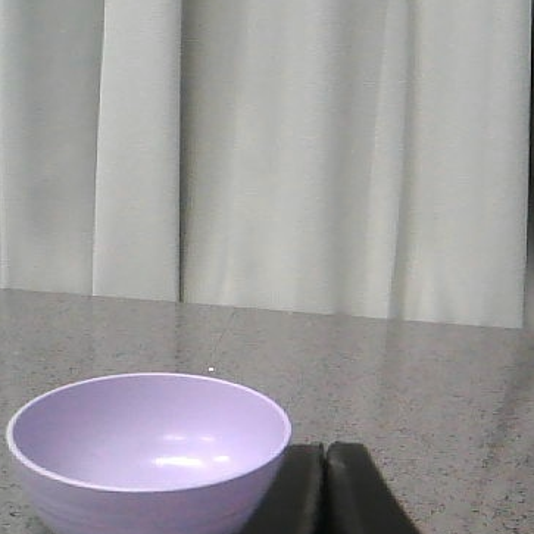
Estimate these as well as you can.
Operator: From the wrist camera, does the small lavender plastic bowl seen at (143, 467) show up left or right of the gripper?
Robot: The small lavender plastic bowl seen at (143, 467)? left.
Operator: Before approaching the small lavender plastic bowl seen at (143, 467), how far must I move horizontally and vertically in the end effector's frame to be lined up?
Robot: Shift 0.099 m left and 0.153 m down.
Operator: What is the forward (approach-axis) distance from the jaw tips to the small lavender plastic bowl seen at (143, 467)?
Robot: Close to 0.248 m.
